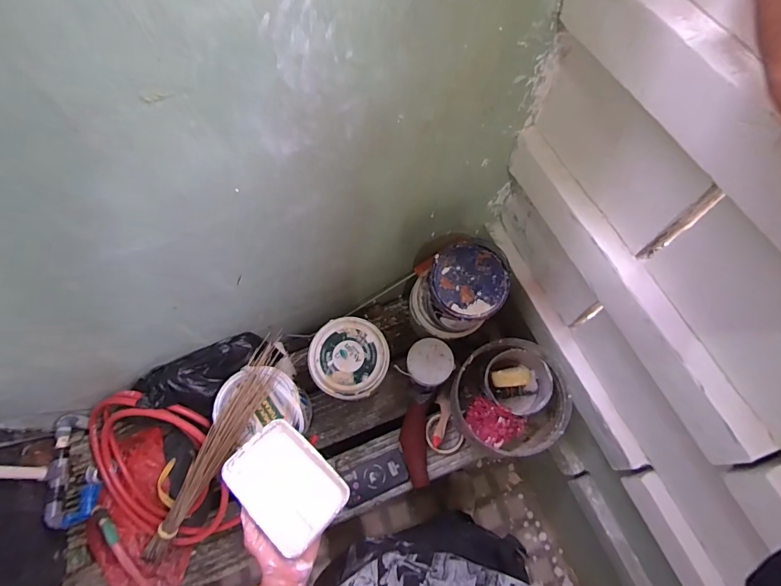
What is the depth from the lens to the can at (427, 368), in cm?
99.3
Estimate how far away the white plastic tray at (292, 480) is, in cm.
57.8
